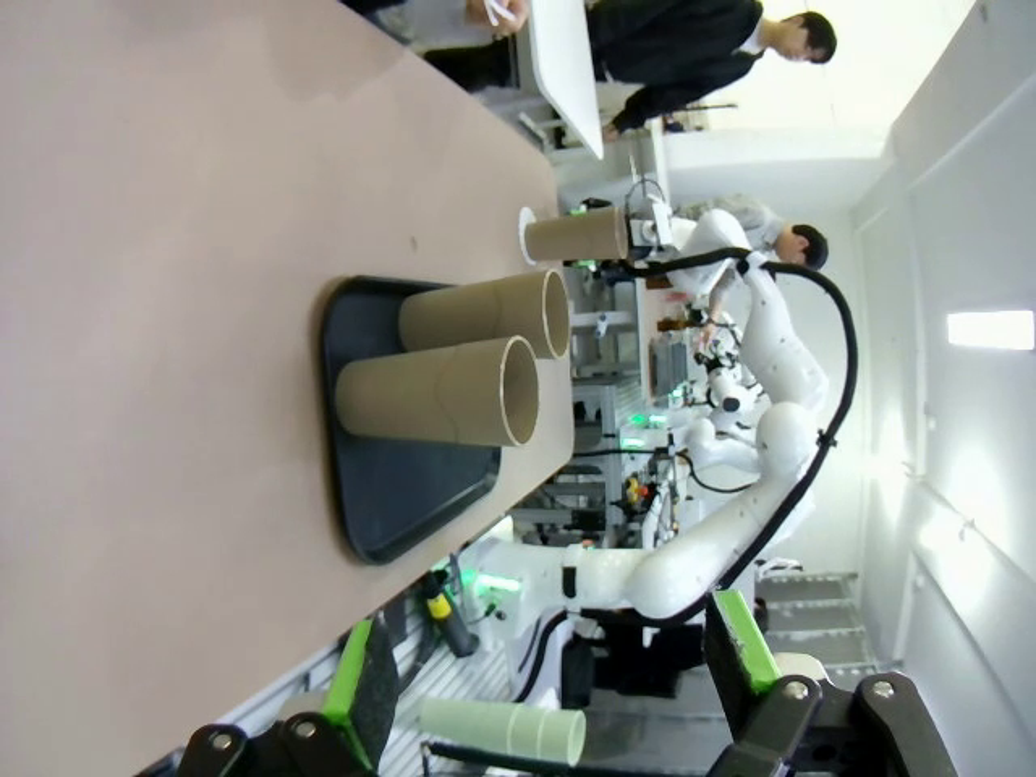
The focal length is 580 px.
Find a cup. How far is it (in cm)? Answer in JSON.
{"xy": [526, 306], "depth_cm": 51.6}
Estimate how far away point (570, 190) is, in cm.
374.7
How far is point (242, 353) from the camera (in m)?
0.385
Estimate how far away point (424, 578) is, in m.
0.850
